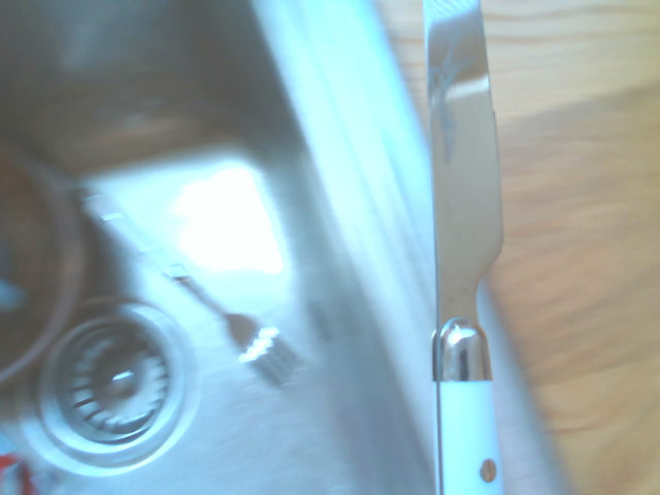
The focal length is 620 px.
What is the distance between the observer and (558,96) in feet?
0.835

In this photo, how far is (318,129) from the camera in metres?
0.257

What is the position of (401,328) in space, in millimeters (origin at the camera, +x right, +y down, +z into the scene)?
(27, 33, 240)

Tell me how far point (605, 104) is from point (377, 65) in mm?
93

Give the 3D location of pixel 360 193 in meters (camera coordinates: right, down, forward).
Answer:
(0.012, -0.019, 0.250)

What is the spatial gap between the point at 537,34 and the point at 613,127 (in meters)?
0.049

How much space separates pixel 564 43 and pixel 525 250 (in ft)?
0.287

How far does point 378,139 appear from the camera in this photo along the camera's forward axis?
0.823 feet

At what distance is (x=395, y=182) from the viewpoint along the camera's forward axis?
0.814ft

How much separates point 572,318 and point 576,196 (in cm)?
4.8

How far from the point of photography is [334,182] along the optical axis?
0.253 metres

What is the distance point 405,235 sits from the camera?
0.805ft

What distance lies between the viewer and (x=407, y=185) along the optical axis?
0.813ft

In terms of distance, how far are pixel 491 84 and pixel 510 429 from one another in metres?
0.135

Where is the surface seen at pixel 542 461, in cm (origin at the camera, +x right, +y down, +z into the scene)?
(7.7, 8.0, 23.0)

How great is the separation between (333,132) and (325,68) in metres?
0.028

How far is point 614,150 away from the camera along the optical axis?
250 mm

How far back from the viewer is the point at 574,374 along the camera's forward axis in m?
0.237
